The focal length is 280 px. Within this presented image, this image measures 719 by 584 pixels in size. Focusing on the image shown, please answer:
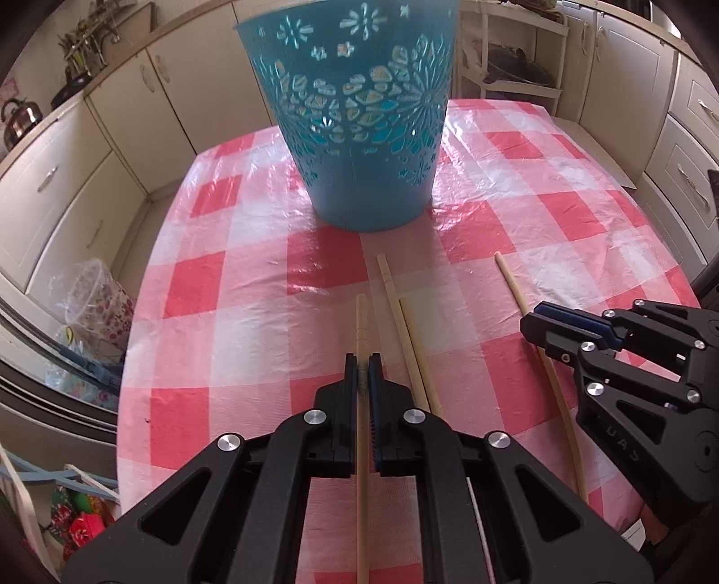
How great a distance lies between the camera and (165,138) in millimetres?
842

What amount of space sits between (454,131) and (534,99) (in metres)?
0.853

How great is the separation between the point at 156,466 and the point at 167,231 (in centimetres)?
21.8

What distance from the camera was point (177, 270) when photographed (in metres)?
0.204

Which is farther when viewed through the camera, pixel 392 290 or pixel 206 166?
pixel 206 166

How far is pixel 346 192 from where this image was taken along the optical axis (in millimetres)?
167

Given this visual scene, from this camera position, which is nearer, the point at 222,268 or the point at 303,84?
the point at 303,84

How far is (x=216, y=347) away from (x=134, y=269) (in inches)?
43.91

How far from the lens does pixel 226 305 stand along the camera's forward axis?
0.593ft

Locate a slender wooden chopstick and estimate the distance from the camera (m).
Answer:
[362, 324], 0.160 m

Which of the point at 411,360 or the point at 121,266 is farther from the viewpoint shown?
the point at 121,266

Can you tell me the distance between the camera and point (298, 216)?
0.219 metres

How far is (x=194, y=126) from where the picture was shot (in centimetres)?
84.7

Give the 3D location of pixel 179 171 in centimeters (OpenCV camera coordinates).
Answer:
(-83.3, -56.3, 101.1)

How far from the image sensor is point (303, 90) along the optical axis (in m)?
0.105

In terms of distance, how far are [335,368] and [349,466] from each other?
88 millimetres

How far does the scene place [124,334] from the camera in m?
0.616

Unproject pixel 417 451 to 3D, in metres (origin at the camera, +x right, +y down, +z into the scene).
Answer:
(0.016, 0.043, 0.065)
